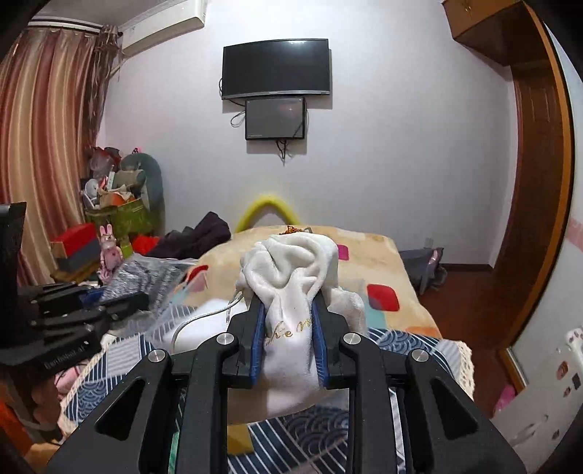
Query: What's the distance between the white drawstring pouch at (295, 266) and the surface at (141, 212)? Answer in a sentence.
Result: The distance is about 1.75 meters.
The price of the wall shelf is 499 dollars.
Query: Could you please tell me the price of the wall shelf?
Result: The wall shelf costs 499 dollars.
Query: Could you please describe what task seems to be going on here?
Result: The gripper seems to be holding up or moving a white cloth item above the bed.
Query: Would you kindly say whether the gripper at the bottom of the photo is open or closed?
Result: The gripper looks mostly closed, with its fingers pinching white fabric.
Query: Need depth of the white drawstring pouch at (295, 266) from the camera. Answer in a sentence.
Result: Its depth is about 0.12 meters.
Query: Is the surface at (382, 132) at a shallower depth than the surface at (164, 166)? True or false?
Result: true
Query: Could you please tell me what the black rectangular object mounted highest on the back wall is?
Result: It looks like a flat-screen television or monitor.
Query: Estimate how far from the lens the surface at (177, 156) is. Answer in a sentence.
Result: I'd say 1.51 meters.
